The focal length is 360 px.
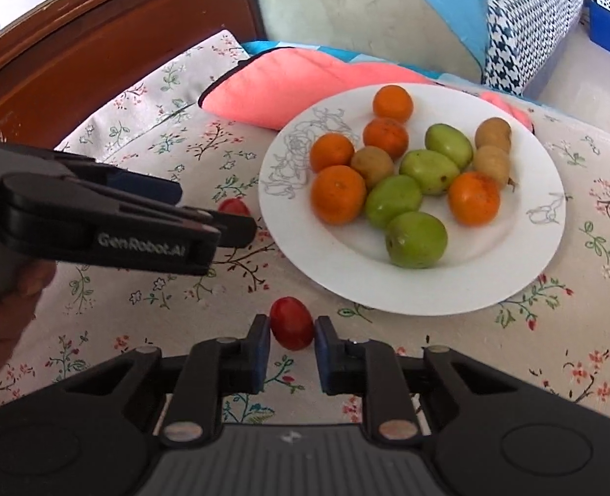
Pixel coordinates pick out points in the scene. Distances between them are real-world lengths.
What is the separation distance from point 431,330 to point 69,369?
0.22 meters

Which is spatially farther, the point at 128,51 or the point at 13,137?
the point at 128,51

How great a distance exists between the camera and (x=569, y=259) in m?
0.18

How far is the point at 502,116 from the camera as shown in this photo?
0.24 meters

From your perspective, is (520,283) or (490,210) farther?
(490,210)

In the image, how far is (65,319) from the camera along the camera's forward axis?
217 mm

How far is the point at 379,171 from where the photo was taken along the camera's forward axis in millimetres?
213

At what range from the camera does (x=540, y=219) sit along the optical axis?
0.19m

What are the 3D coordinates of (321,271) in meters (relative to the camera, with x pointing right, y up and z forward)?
(0.009, -0.013, 0.193)

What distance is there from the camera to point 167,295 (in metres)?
0.22

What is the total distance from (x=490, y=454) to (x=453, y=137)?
20.8 cm

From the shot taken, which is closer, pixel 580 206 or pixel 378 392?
pixel 378 392

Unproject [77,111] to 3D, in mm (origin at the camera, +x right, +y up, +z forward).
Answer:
(-253, 151, 331)

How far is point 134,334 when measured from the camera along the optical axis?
7.98 inches

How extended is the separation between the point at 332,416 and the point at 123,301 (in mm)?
152

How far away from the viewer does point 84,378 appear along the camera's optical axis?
6.9cm

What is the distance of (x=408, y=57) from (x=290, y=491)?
1.410 ft

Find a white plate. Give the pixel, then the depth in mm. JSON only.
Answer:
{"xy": [531, 252], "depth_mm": 178}
